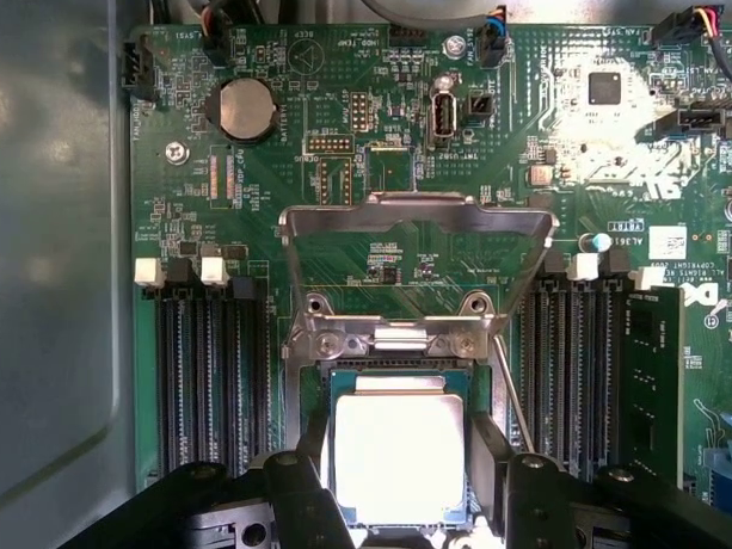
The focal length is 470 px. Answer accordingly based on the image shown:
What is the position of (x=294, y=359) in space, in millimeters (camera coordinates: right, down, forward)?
(-24, 29, 160)

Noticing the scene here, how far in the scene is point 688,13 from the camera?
0.482ft

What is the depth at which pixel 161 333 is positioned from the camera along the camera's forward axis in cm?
15.8

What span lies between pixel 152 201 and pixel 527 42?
141 mm

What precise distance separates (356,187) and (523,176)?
58 millimetres

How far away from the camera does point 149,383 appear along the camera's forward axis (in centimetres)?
16.1

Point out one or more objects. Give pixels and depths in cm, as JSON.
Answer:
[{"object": "green board", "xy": [376, 128], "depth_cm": 16.2}, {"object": "cpu", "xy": [399, 462], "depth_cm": 15.5}, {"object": "socket", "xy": [388, 371], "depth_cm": 15.6}, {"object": "load plate", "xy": [413, 204], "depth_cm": 9.6}]

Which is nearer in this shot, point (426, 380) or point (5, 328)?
point (5, 328)

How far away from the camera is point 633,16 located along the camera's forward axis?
0.175m

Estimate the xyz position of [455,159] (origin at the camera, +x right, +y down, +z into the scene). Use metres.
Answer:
(0.031, -0.040, 0.162)

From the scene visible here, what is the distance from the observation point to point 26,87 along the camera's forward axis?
0.115m

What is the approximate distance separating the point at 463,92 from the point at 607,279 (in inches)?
3.09

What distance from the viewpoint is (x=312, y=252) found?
16.2 cm

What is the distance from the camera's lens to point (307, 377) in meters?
0.162

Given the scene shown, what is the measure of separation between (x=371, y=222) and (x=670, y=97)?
0.425 feet

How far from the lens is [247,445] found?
6.37 inches

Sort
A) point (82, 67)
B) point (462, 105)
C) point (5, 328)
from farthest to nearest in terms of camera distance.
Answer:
point (462, 105) → point (82, 67) → point (5, 328)
